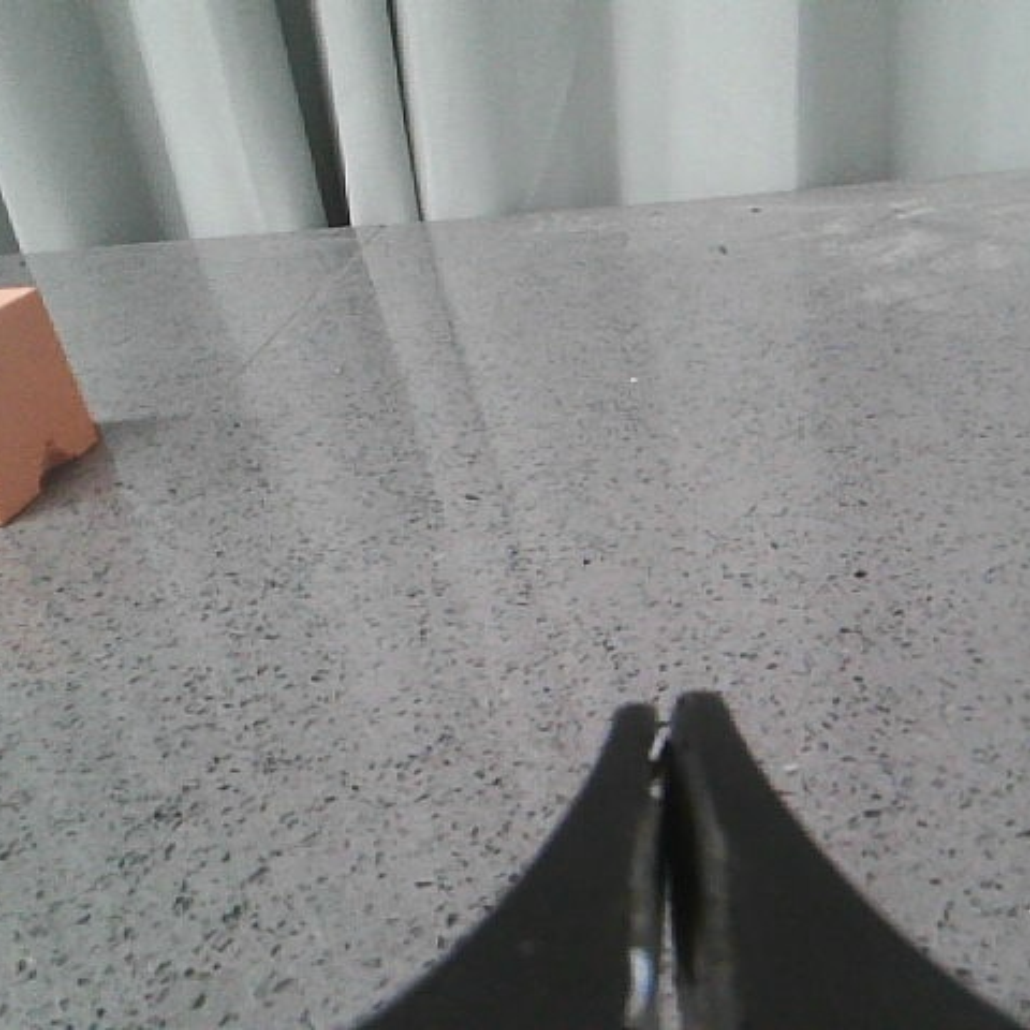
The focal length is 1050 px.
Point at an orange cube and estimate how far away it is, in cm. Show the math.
Pixel: (31, 406)
Edge pixels: (41, 297), (41, 490)
Apparent span = 490 - 297 = 193 px
Physical span ≈ 6.6 cm
Depth = focal length * physical span / apparent span = 1050 * 6.6 / 193 = 35.9 cm
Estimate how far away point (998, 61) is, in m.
0.610
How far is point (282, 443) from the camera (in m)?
0.382
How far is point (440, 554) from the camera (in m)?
0.303
